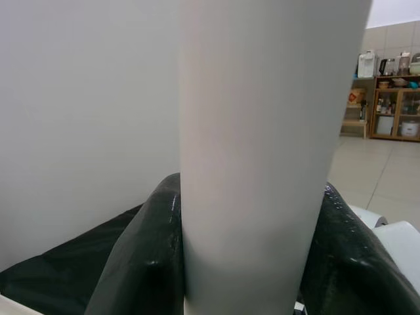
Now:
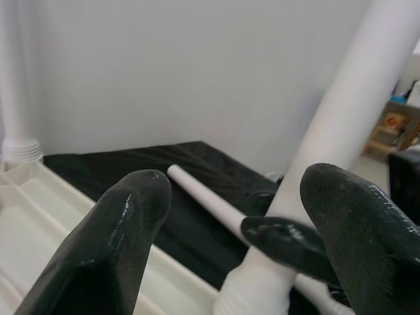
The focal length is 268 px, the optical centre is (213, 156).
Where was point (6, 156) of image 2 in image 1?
out of view
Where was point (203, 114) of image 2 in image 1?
[163, 162]
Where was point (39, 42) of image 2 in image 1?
out of view
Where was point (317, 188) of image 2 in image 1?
on the gripper
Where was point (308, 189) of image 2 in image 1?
on the gripper
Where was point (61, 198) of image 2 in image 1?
out of view
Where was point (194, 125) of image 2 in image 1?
[158, 176]
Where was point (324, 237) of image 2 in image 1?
on the gripper
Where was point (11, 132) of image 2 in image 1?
out of view
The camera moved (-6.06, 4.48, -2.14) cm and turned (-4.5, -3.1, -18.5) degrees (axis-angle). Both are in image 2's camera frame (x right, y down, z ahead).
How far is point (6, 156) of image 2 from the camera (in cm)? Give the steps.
Match in image 1: out of view, so can't triangulate
Estimated depth ≈ 42.0 cm
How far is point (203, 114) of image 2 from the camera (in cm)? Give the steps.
Match in image 1: (163, 162)
Lens distortion: small
Corrected for the turn = (163, 162) rotated by (4.5, 3.1, 18.5) degrees = (182, 128)
Shift in x = 182 - 203 = -21 px
Pixels from centre = 182 - 213 = -31 px
Depth = (focal length * move right - pixels from centre * move ahead) / shift = (268 * (-6.06) - (-31) * (-2.14)) / (-21) = (-1624.08 - 66.34) / (-21) = -1690.42 / (-21) = 80.5 cm
